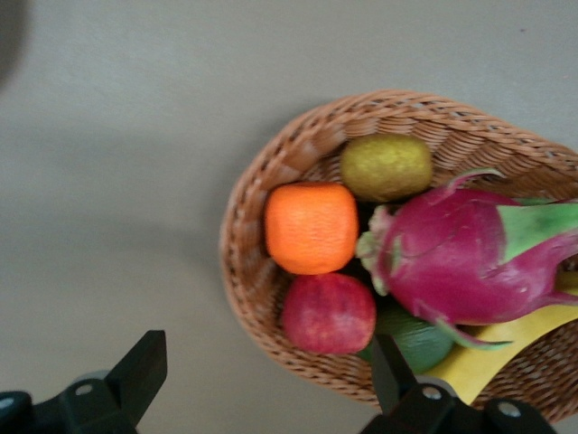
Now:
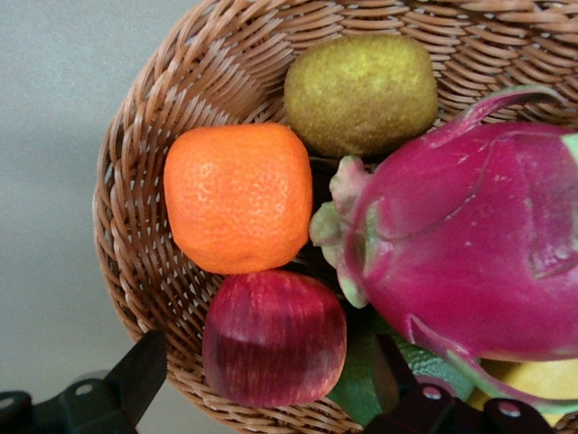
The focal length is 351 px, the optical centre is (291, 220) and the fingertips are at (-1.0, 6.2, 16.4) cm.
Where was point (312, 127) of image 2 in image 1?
[359, 187]
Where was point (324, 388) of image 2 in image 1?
[363, 343]
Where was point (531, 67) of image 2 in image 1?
[486, 153]
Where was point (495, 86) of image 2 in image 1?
[466, 160]
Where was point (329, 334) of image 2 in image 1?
[366, 311]
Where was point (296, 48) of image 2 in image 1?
[348, 136]
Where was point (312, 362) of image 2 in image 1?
[357, 328]
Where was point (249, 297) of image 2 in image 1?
[319, 289]
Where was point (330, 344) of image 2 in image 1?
[367, 317]
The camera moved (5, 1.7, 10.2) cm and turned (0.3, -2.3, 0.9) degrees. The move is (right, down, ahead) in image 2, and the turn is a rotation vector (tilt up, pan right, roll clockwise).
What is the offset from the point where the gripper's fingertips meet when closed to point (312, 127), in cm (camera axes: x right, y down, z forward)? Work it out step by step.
Match in image 1: (359, 187)
Lens distortion: small
Corrected for the turn = (359, 187) rotated by (-0.3, 2.3, -0.9) degrees = (373, 187)
Disparity in x = 373 - 312 = 61 px
Pixels from centre = 373 - 291 = 82 px
Depth = (focal length * move right - pixels from centre * move ahead) / disparity = (351 * 5 - 82 * 10.2) / 61 = (1755 - 836.4) / 61 = 918.6 / 61 = 15.1 cm
Right of the camera = (x - centre x) * depth / focal length = (312 - 291) * 15.1 / 351 = 0.9 cm
Down from the camera = (y - centre y) * depth / focal length = (127 - 220) * 15.1 / 351 = -4.0 cm
Offset = (right, down, depth) - fingertips = (0.9, -4.0, 15.1) - (-1.0, 6.2, 16.4) = (1.9, -10.2, -1.3) cm
Between the fingers? no
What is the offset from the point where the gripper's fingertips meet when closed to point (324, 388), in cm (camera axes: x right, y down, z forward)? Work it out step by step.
Match in image 1: (363, 343)
Lens distortion: small
Corrected for the turn = (363, 343) rotated by (-0.3, 2.3, -0.9) degrees = (380, 345)
Disparity in x = 380 - 324 = 56 px
Pixels from centre = 380 - 291 = 89 px
Depth = (focal length * move right - pixels from centre * move ahead) / disparity = (351 * 5 - 89 * 10.2) / 56 = (1755 - 907.8) / 56 = 847.2 / 56 = 15.1 cm
Right of the camera = (x - centre x) * depth / focal length = (324 - 291) * 15.1 / 351 = 1.4 cm
Down from the camera = (y - centre y) * depth / focal length = (388 - 220) * 15.1 / 351 = 7.2 cm
Offset = (right, down, depth) - fingertips = (1.4, 7.2, 15.1) - (-1.0, 6.2, 16.4) = (2.4, 1.0, -1.3) cm
Between the fingers? maybe
